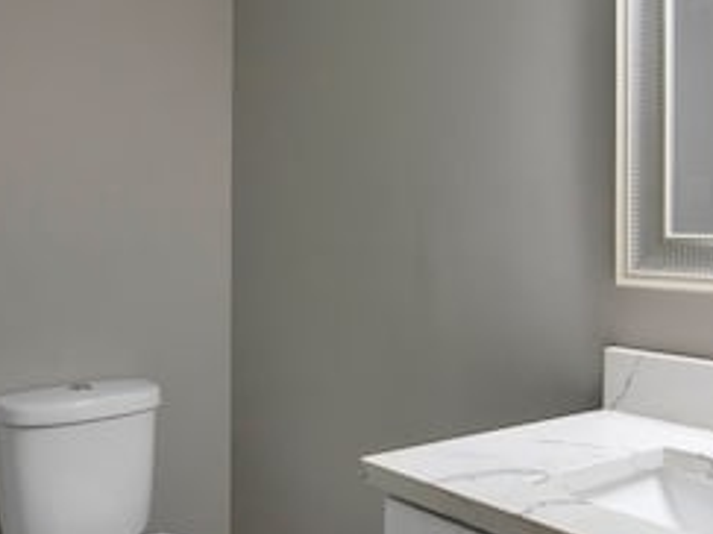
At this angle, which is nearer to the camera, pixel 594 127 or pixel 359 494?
pixel 594 127

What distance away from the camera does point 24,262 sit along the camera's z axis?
200 centimetres

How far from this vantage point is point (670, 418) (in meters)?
1.46

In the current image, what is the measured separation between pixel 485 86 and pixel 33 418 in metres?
1.22

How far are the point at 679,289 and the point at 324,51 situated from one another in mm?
1029

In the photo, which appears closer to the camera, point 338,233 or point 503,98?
point 503,98

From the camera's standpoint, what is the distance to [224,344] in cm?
240

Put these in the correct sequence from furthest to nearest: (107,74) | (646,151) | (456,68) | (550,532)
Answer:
1. (107,74)
2. (456,68)
3. (646,151)
4. (550,532)

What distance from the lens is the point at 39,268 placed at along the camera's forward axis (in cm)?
202

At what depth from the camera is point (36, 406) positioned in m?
1.87

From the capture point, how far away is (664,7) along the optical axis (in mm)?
1477

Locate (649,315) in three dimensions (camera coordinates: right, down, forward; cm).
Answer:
(48, 8, 152)

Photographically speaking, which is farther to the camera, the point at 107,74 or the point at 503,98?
the point at 107,74

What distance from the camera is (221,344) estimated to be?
2394 mm

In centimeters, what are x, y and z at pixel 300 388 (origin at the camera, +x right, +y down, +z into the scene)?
(-15, 31, 218)

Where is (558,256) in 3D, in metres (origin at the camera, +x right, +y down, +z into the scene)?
(0.36, -0.02, 1.65)

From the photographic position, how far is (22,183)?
6.51ft

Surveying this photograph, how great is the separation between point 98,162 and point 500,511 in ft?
4.89

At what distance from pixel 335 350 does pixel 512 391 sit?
1.66 feet

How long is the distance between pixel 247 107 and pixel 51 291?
2.43 feet

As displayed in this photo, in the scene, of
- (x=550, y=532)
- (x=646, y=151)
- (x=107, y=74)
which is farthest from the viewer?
(x=107, y=74)

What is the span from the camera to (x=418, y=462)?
3.82 ft

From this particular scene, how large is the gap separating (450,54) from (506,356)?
2.07 feet
